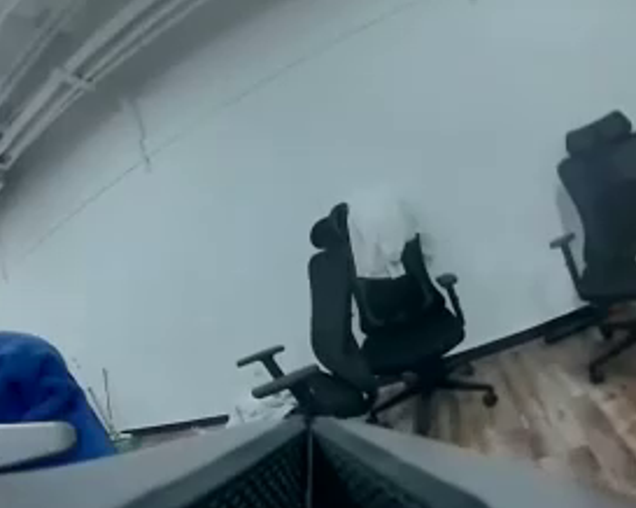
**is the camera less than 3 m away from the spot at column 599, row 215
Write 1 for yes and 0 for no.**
1

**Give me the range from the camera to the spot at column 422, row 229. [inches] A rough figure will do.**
about 78 in

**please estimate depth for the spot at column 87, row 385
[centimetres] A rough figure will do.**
about 300 cm

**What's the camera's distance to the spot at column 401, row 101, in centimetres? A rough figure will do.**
about 193 cm

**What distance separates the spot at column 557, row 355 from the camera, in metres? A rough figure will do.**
about 1.63 m

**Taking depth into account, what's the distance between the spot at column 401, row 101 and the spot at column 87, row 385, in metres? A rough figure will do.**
about 3.71 m

